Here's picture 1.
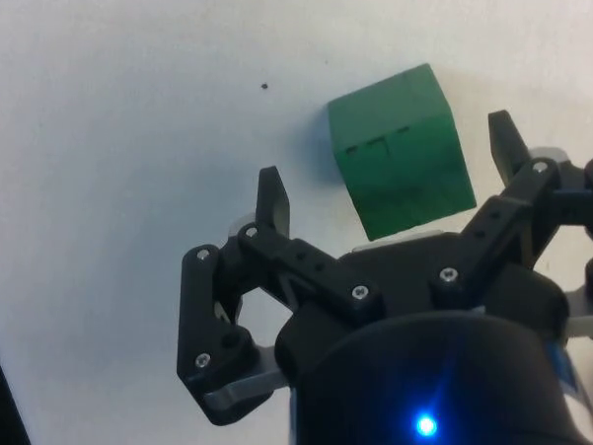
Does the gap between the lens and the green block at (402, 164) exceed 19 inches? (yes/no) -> No.
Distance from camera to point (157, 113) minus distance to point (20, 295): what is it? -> -2.5 inches.
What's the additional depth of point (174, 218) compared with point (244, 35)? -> 2.1 inches.
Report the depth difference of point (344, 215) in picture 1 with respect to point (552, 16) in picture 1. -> 2.3 inches.
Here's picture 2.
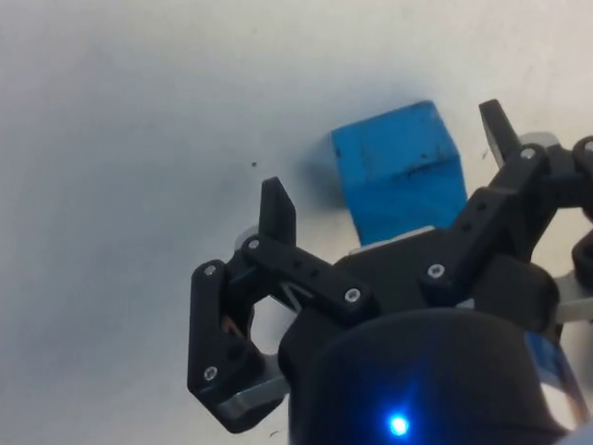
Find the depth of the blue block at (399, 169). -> 9.6 inches.
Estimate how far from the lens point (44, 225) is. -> 12.0 inches.
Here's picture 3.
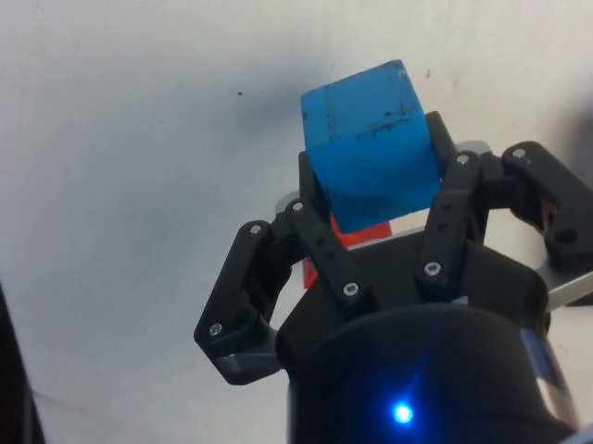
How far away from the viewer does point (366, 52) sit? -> 13.1 inches.
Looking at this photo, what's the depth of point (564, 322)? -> 18.3 inches.
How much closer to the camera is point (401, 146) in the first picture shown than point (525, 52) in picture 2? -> 1.4 inches.
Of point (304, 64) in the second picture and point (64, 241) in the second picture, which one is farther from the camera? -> Point (64, 241) in the second picture.
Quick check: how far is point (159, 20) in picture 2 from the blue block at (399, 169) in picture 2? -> 4.6 inches.
